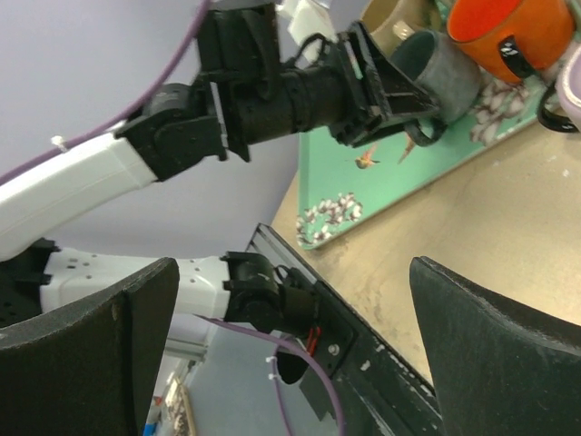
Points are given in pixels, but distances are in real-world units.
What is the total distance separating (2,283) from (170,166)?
0.20 metres

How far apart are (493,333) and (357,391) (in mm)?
399

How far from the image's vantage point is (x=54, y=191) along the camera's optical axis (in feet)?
1.13

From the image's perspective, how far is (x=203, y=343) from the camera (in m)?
0.83

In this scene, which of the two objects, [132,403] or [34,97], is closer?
[132,403]

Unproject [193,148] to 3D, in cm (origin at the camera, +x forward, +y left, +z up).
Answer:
(33.3, 8.1, 5.8)

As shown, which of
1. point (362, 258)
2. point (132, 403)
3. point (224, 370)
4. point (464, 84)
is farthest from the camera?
point (224, 370)

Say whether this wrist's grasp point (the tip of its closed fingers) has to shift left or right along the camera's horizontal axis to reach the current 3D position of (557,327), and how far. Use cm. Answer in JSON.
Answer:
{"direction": "right", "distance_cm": 5.4}

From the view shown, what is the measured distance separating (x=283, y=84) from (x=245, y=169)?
43.5 cm

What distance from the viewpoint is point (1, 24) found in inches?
22.12

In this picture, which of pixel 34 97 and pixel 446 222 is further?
pixel 34 97

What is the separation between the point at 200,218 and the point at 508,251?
1.819ft

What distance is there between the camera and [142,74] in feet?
2.13

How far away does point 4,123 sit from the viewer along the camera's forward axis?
0.60 metres

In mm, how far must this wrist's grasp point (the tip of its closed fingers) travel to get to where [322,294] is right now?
418

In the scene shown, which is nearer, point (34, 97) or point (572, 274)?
point (572, 274)

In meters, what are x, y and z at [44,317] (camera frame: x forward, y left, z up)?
(0.088, 0.055, -0.022)

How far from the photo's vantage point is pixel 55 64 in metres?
0.60

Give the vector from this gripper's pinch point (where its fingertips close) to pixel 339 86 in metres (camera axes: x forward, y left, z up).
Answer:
(0.214, -0.043, 0.138)

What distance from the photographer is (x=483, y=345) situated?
90 mm

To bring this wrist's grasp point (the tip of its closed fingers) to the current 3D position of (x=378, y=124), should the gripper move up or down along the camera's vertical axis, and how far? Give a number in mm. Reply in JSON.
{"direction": "up", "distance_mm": 103}

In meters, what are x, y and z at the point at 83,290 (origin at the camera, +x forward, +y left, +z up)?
(0.409, 0.215, -0.075)

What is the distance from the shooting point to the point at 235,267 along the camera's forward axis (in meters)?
0.49

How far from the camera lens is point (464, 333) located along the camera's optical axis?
0.10 metres

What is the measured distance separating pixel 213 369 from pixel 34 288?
44.6 cm

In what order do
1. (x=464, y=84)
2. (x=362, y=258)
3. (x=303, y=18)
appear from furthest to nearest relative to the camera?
(x=362, y=258) → (x=464, y=84) → (x=303, y=18)

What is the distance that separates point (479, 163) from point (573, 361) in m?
0.40
